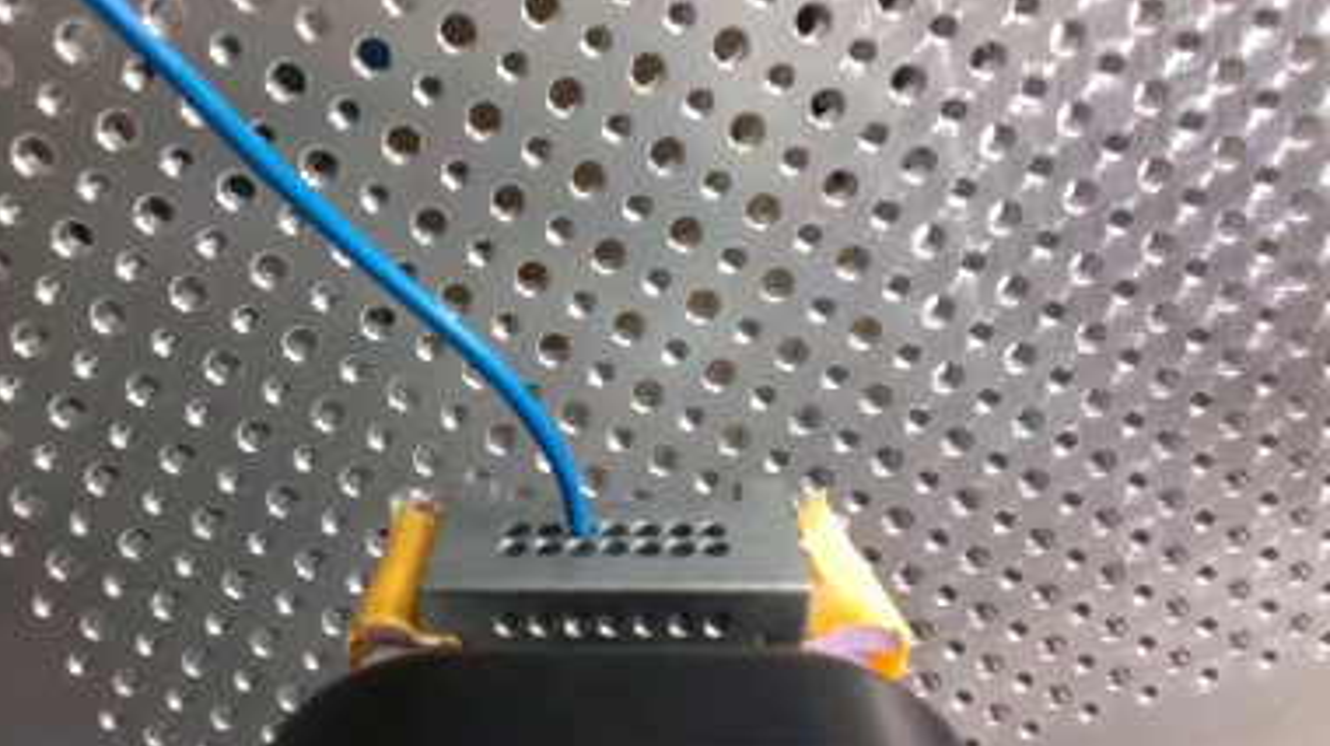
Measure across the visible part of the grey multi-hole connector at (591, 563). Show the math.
Real size ≈ 4.0 cm
Opposite edges: (428, 566), (802, 561)
Size in pixels = √((802 − 428)² + (566 − 561)²) = 374 px
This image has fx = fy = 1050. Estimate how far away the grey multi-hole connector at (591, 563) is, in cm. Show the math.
Depth = focal length × real size / size in pixels = 1050 × 4.0 / 374 = 11.2 cm
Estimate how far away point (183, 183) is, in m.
0.246
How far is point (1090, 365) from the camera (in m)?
0.292
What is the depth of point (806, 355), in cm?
28.2
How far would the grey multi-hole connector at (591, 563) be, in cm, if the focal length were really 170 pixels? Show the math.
Depth = focal length × real size / size in pixels = 170 × 4.0 / 374 = 1.8 cm
